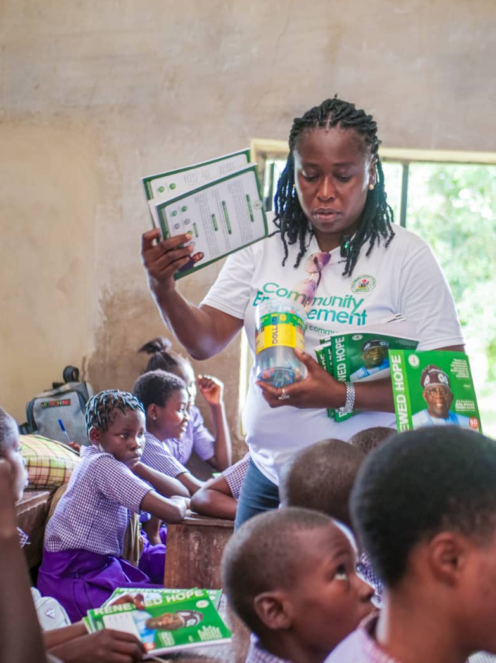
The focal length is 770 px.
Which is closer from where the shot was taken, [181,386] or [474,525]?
[474,525]

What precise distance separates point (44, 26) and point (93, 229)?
4.14ft

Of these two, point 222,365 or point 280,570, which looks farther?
point 222,365

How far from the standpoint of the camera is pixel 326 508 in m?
1.57

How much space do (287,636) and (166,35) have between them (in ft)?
13.4

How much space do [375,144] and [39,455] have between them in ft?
7.14

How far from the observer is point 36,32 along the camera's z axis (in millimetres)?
4694

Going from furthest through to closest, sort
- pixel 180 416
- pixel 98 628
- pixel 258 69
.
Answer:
pixel 258 69 > pixel 180 416 > pixel 98 628

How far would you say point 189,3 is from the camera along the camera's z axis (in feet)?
15.0

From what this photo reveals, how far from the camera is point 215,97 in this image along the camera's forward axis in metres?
4.57

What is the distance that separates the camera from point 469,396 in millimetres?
1663

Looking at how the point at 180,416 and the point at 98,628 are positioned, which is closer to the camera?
the point at 98,628

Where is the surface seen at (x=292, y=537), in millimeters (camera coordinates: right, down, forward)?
(72, 330, 1235)

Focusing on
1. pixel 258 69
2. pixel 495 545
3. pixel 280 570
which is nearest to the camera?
pixel 495 545

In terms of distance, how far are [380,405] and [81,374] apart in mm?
3223

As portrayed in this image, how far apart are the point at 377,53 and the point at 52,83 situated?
1.95 metres

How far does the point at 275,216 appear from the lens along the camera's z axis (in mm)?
2087

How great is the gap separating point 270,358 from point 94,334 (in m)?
3.15

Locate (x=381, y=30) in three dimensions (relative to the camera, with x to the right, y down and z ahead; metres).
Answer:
(0.77, -1.74, 4.47)

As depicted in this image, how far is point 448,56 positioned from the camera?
446cm

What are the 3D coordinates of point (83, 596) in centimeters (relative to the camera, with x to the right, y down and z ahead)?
(-56, 89, 260)

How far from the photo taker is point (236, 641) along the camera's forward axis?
1.47 metres

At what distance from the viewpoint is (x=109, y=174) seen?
4.65 meters
